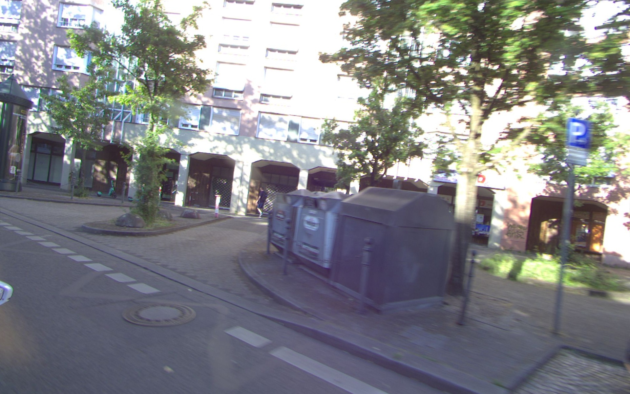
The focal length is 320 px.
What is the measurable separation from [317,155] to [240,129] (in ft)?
16.5

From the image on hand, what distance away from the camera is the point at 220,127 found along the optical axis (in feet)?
66.5

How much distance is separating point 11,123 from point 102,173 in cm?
828

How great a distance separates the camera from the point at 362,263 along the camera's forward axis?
16.3 feet

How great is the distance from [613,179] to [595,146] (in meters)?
16.3

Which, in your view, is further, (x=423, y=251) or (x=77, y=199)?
(x=77, y=199)

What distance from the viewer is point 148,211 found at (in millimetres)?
10203

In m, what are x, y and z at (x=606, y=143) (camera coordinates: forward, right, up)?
(5.24, 4.69, 0.97)

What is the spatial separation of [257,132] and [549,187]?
57.0ft

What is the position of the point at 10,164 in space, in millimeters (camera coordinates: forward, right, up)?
(15320, -14476, 1862)

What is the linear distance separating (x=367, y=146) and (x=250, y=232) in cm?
662

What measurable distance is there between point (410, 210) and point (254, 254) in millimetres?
4518

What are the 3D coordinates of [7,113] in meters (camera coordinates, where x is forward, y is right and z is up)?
(15.03, -14.33, 4.14)

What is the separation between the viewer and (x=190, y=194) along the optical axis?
22.8m

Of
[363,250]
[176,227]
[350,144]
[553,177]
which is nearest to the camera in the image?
[363,250]

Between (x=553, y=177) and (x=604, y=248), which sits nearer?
(x=553, y=177)

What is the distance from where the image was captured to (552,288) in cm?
858

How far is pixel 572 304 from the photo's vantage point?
705 centimetres

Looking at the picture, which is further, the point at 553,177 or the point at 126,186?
the point at 126,186

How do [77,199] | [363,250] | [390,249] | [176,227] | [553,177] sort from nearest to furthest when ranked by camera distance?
[390,249]
[363,250]
[176,227]
[553,177]
[77,199]

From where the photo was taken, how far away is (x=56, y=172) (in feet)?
78.4

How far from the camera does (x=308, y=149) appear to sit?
1963cm

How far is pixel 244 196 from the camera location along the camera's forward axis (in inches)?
785
